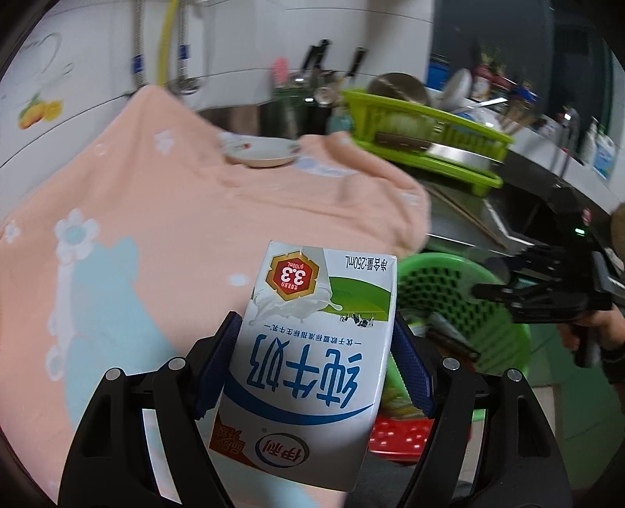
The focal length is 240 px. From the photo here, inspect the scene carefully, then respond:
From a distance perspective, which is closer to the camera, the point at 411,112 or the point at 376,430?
the point at 376,430

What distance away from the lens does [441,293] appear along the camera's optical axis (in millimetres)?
398

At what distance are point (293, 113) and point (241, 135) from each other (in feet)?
0.540

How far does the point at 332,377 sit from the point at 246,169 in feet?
1.490

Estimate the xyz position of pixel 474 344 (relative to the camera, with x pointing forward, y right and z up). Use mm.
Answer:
(367, 308, -177)

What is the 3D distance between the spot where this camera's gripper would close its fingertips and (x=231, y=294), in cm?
14.5

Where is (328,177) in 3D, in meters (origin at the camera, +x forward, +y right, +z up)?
(0.471, 0.028, 0.152)

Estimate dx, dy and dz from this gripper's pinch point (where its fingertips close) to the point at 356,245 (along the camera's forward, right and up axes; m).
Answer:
(0.181, 0.055, 0.043)

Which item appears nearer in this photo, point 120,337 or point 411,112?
point 120,337

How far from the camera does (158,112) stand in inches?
13.44

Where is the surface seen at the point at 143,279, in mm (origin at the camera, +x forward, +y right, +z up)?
(247, -216, -34)

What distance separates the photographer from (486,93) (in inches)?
21.40

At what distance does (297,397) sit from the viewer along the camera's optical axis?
79mm

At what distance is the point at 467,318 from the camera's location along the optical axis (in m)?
0.381

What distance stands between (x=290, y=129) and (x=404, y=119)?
1.089ft

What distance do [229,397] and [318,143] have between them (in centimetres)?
58.9

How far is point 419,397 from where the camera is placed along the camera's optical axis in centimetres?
6.7

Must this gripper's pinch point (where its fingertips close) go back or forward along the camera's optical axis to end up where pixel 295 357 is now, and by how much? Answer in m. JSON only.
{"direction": "back", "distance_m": 0.043}

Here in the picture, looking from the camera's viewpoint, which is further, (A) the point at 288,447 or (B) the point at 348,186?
(B) the point at 348,186

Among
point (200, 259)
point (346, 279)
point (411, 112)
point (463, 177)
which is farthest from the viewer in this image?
point (463, 177)

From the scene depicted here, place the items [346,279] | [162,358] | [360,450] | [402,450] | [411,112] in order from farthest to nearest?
[411,112]
[402,450]
[162,358]
[346,279]
[360,450]

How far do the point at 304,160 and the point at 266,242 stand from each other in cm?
30.2

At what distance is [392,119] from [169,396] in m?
0.545

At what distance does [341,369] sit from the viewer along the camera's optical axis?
8.3 cm

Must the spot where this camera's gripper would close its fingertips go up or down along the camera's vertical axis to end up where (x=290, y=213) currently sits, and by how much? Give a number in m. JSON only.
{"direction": "up", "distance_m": 0.092}

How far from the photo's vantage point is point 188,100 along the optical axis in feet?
1.640

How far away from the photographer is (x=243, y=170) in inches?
17.64
